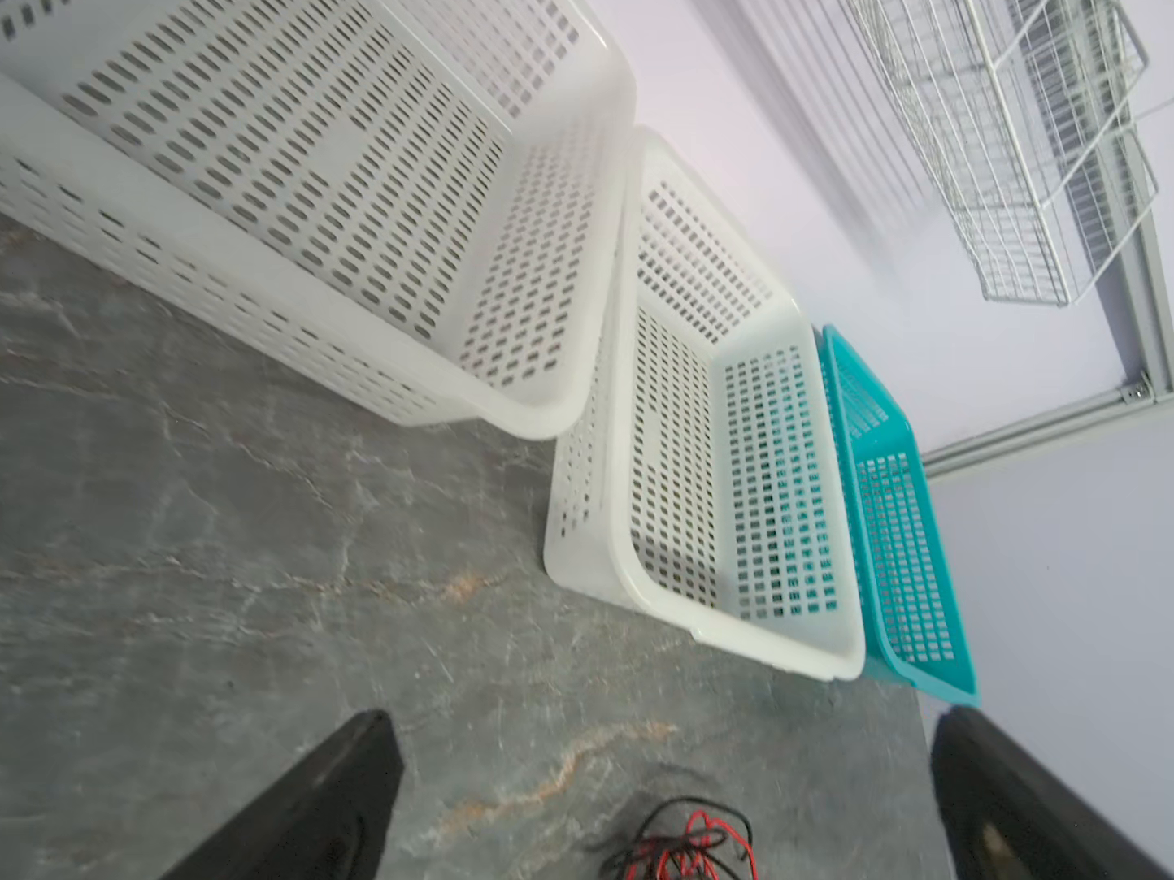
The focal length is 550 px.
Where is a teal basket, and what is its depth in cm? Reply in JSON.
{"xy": [890, 566], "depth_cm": 69.1}
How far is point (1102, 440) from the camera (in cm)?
77.4
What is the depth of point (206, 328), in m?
0.245
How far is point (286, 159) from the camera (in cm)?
29.3
